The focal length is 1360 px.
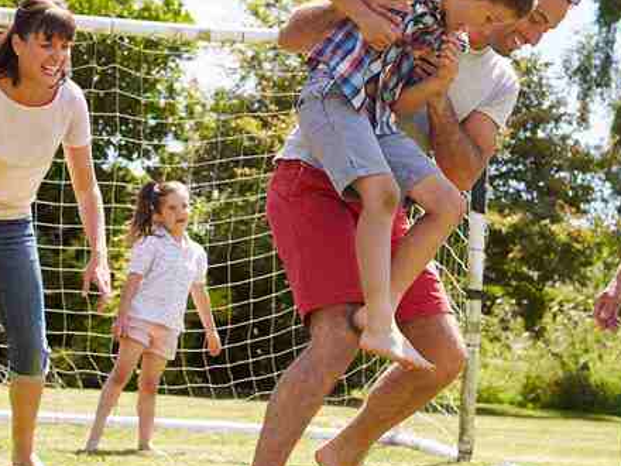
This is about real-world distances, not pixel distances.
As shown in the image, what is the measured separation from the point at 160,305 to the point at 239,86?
5249 millimetres

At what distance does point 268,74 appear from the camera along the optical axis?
12298 mm

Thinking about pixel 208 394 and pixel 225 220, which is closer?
pixel 225 220

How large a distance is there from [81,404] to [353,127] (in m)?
7.84

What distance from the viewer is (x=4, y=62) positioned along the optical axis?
4.81 metres

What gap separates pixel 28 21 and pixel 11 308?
3.47 ft

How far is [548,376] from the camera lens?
20.6 m

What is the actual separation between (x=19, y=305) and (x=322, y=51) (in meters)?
1.74

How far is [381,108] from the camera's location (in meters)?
3.90

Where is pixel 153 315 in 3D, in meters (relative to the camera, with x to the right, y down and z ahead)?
(-0.84, 0.44, 7.26)

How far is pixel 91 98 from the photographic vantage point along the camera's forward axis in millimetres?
11078

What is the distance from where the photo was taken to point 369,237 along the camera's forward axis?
12.2 feet

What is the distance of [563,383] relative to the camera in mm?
20439

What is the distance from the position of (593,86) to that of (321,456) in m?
17.7

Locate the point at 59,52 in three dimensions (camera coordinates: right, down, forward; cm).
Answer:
(-89, -64, 478)

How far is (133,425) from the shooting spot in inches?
353

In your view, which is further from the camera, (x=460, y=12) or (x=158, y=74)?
(x=158, y=74)

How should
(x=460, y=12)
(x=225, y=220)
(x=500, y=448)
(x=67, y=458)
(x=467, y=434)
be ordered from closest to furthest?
(x=460, y=12)
(x=67, y=458)
(x=467, y=434)
(x=500, y=448)
(x=225, y=220)

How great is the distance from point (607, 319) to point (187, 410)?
6.88m

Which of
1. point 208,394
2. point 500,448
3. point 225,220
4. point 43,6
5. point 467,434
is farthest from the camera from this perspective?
point 208,394

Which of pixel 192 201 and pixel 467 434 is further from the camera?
pixel 192 201

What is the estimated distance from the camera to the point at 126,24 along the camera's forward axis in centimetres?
848

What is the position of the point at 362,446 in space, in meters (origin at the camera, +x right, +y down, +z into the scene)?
(0.16, 0.66, 4.21)
